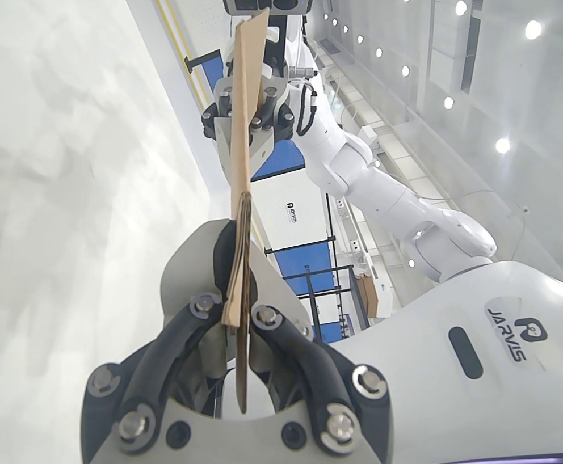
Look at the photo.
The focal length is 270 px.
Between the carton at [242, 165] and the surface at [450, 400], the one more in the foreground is the carton at [242, 165].
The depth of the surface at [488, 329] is 14.5 inches.
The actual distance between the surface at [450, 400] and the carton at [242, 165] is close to 16.4 inches.
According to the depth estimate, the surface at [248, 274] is 4.2 inches from the camera.
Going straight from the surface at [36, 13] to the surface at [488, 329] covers 25.1 inches.
